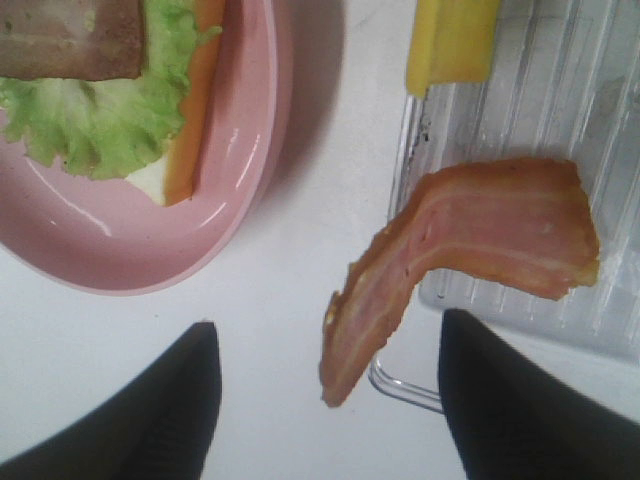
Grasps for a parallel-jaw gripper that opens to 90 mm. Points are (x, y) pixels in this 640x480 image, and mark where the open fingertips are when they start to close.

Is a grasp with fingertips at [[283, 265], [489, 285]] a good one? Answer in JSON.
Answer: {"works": true}

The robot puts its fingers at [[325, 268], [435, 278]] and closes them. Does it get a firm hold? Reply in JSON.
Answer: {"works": true}

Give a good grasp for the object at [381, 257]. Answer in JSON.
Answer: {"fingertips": [[396, 422], [405, 141]]}

